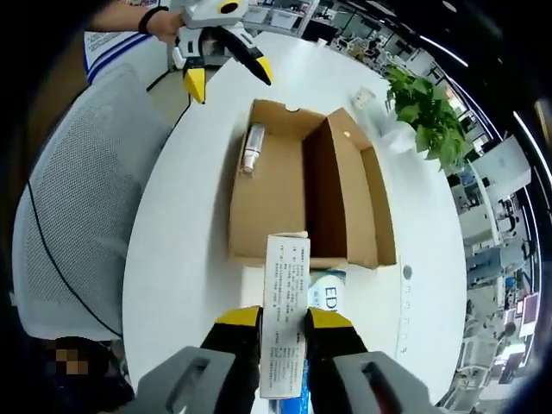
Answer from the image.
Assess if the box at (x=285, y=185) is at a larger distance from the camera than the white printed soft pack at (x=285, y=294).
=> Yes.
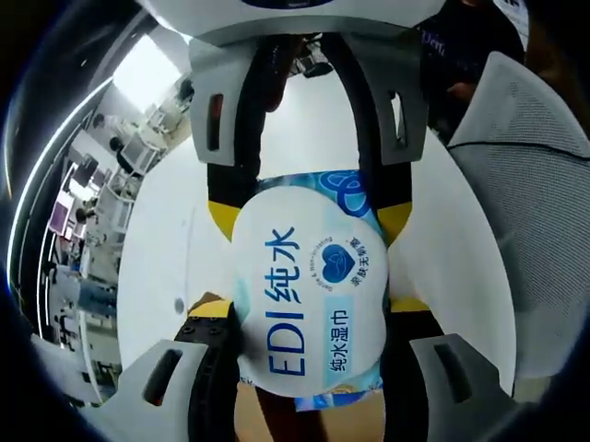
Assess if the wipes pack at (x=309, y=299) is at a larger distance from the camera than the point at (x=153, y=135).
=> No.
